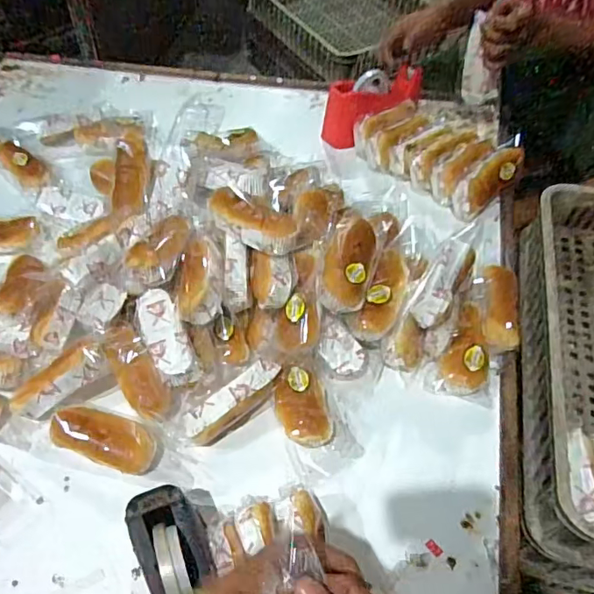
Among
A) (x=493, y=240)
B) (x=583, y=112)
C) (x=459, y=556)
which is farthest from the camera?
(x=583, y=112)

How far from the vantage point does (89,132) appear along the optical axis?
3.432 feet

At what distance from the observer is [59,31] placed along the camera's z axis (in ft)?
4.84

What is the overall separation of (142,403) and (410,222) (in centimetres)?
50.5

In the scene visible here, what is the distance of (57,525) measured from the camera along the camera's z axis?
56.6cm

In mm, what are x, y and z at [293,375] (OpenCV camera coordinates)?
(-6, 112, 684)

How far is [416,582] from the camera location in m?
0.56

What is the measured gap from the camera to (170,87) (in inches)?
48.19

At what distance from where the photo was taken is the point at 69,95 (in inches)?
45.10

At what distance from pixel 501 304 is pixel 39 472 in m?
0.69

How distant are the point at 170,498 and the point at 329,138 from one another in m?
0.80

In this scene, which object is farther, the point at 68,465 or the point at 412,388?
the point at 412,388

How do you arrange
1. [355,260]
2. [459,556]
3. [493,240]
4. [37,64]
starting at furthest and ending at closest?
[37,64], [493,240], [355,260], [459,556]

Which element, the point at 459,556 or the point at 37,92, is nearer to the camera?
the point at 459,556

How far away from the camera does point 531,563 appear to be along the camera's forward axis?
0.68 m

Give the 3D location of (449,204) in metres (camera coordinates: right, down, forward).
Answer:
(0.258, -0.146, 0.953)

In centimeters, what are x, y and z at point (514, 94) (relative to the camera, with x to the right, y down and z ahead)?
(43.4, -39.4, 118.3)

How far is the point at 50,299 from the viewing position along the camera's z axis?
2.434 feet

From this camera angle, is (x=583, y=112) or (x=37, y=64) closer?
(x=583, y=112)

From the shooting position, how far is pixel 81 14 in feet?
4.84

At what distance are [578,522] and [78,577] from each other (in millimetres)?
574

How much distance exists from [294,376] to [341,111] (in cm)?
58.9

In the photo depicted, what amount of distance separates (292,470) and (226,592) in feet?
1.10
